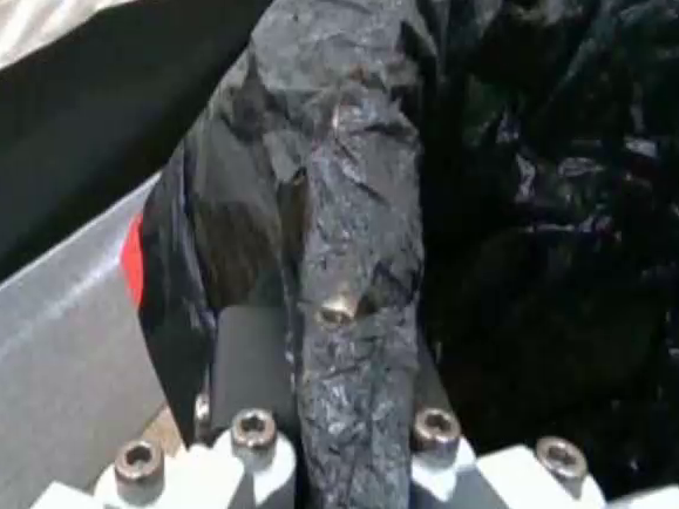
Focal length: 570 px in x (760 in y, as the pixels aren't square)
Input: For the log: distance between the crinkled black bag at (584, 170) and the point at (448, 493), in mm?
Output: approximately 129 mm
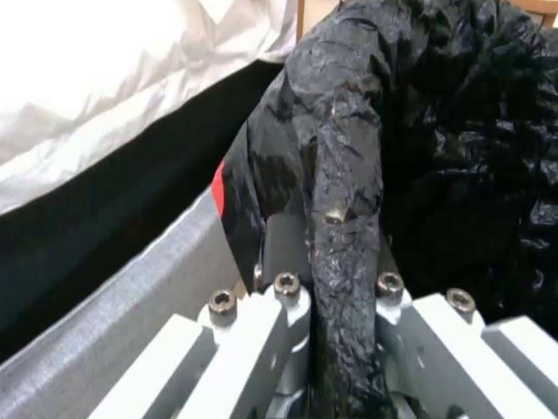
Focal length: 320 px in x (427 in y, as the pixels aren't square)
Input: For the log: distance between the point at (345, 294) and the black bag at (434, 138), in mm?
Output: approximately 118 mm
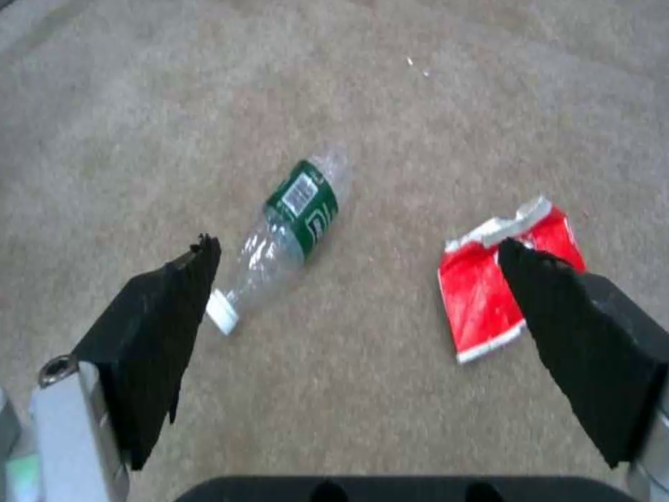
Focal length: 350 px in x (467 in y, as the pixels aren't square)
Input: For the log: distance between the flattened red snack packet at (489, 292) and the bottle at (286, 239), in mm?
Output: approximately 194 mm
